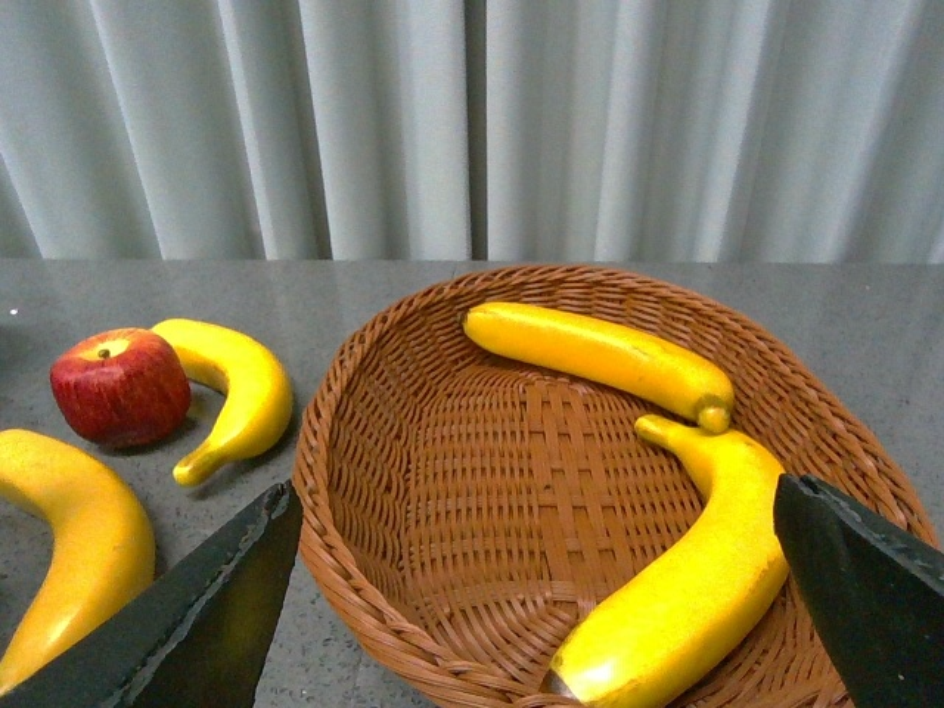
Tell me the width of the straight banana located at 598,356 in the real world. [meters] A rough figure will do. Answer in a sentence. A gripper closing on the straight banana located at 598,356 needs an opening of about 0.04 metres.
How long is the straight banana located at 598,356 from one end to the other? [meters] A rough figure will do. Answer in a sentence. A ruler laid along the straight banana located at 598,356 would read about 0.17 metres.
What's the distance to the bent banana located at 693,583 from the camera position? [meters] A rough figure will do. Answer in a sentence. The bent banana located at 693,583 sits 0.21 metres from the camera.
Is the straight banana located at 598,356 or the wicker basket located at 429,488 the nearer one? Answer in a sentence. Looking at the straight banana located at 598,356 and the wicker basket located at 429,488, the camera sits closer to the wicker basket.
